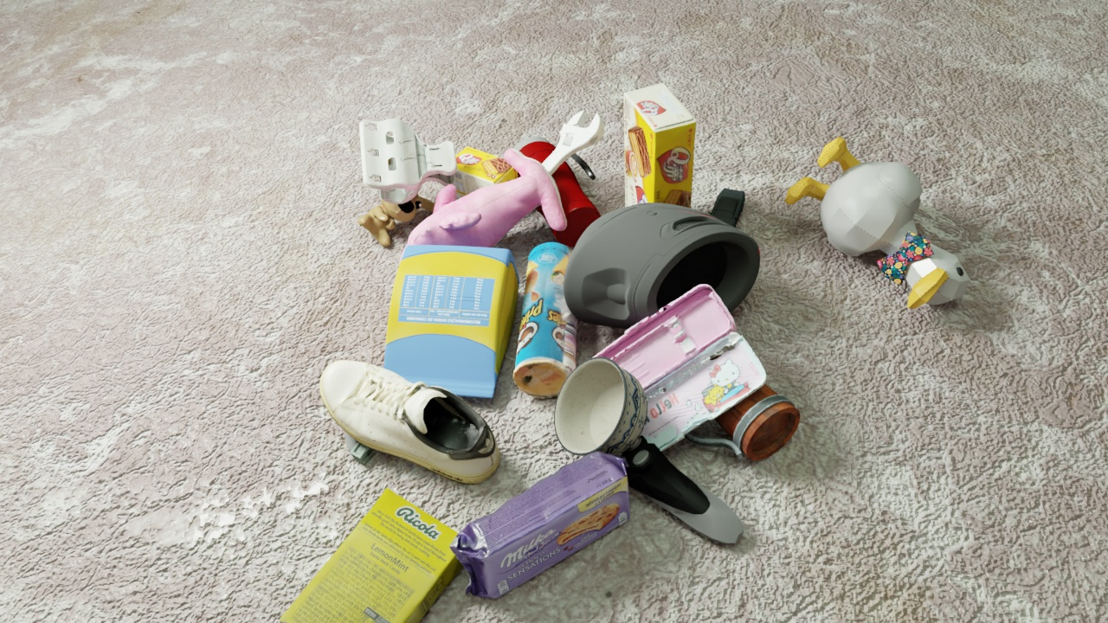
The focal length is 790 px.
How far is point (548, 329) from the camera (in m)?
1.03
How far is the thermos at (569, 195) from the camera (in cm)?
125.2
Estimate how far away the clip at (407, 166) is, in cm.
121.2
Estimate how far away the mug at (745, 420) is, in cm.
94.0
